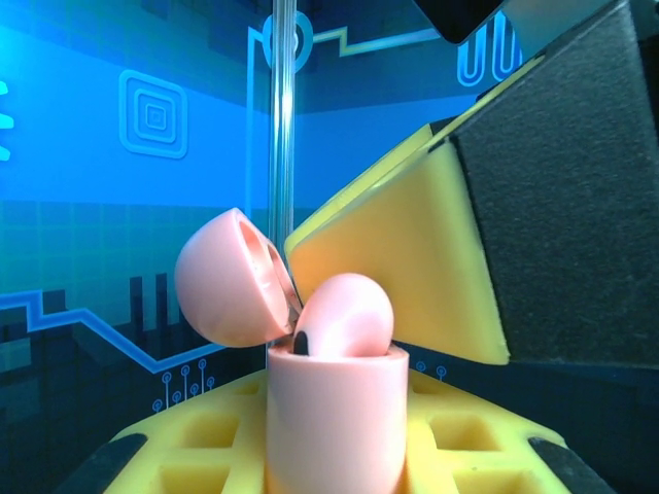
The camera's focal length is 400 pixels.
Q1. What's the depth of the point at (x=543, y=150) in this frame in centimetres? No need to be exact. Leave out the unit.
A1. 6

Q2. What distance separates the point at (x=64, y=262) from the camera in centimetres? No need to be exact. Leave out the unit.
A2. 50

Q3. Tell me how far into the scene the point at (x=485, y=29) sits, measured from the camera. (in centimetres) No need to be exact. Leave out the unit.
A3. 63

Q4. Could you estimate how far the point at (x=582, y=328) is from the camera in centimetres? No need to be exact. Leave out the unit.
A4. 6

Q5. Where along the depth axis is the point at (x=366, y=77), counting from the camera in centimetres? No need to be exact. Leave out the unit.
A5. 74

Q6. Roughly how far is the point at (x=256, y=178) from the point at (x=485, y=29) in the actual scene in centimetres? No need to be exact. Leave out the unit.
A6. 48

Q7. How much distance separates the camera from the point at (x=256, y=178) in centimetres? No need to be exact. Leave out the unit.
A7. 80

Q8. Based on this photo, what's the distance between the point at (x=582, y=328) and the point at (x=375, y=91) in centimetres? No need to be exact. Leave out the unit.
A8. 74

